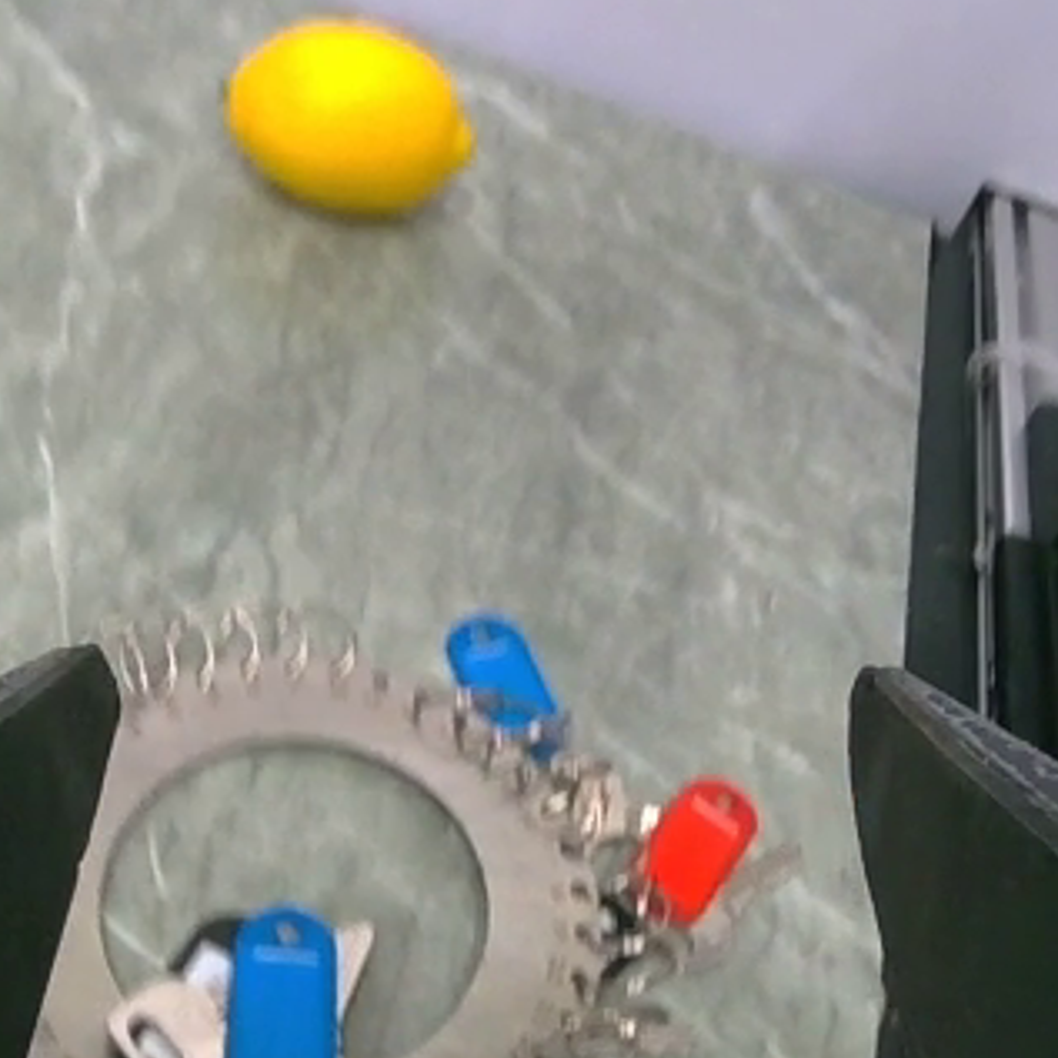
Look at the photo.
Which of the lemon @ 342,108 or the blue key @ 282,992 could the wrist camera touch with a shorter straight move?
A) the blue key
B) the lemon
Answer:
A)
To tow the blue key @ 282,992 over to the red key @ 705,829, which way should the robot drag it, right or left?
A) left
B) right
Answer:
B)
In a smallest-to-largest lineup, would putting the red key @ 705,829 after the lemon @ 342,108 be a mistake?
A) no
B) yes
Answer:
B)
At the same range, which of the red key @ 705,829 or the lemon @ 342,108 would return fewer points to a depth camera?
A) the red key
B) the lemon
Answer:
A)
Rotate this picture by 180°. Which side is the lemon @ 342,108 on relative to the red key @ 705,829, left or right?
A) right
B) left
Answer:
A)
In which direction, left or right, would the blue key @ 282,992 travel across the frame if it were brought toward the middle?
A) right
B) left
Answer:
A)
